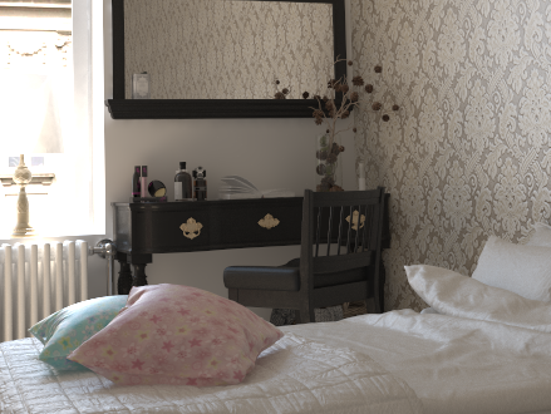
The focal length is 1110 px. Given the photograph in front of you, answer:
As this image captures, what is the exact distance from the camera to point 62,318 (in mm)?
2558

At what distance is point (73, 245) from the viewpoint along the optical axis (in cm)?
441

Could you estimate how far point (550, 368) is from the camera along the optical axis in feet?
7.58

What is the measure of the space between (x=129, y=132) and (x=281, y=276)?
113 centimetres

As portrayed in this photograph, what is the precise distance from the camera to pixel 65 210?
4810mm

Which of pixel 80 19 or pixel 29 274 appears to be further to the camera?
pixel 80 19

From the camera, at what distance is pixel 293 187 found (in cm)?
489

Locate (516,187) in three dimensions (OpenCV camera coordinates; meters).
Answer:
(0.82, -0.06, 3.73)

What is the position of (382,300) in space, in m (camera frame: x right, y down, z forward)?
(0.45, 0.39, 4.69)

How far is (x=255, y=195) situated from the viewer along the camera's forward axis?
455cm

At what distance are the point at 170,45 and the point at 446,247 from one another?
1.46 meters

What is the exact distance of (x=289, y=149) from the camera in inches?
192

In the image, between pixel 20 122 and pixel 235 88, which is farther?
pixel 235 88

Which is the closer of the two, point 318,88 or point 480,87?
point 480,87

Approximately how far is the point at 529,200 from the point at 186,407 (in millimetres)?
1988

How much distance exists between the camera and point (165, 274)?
4.71 meters

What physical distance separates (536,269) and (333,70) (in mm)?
2089

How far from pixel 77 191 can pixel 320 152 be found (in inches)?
41.7

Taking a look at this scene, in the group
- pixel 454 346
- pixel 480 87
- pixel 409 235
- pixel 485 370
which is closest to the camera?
pixel 485 370

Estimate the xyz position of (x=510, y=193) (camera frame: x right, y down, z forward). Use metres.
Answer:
(0.80, -0.04, 3.77)

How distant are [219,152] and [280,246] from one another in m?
0.49

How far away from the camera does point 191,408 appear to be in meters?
1.98

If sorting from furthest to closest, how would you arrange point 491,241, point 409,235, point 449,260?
point 409,235
point 449,260
point 491,241
